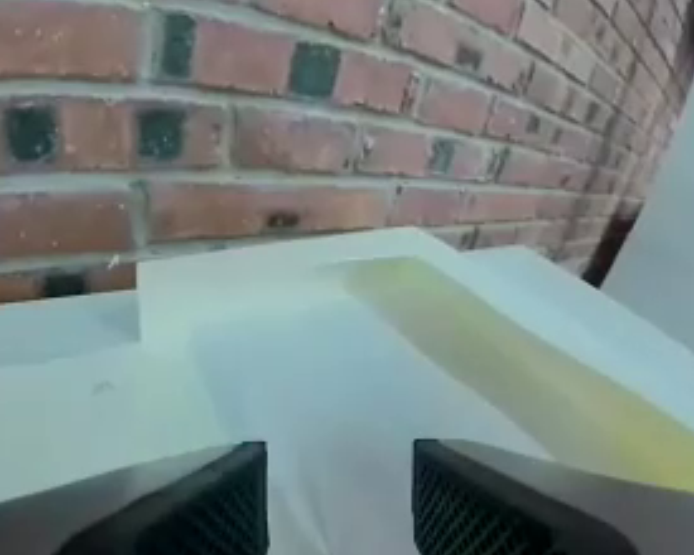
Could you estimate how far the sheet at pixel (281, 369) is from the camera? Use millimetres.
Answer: About 228 millimetres.
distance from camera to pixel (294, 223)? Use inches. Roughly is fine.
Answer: About 13 inches from the camera.
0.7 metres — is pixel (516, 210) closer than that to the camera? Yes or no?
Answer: Yes
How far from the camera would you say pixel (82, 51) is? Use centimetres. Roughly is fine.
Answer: Estimated at 18 centimetres.
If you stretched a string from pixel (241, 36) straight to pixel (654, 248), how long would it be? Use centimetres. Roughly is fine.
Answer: Roughly 101 centimetres in a straight line.
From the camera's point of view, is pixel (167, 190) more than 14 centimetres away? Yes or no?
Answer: Yes
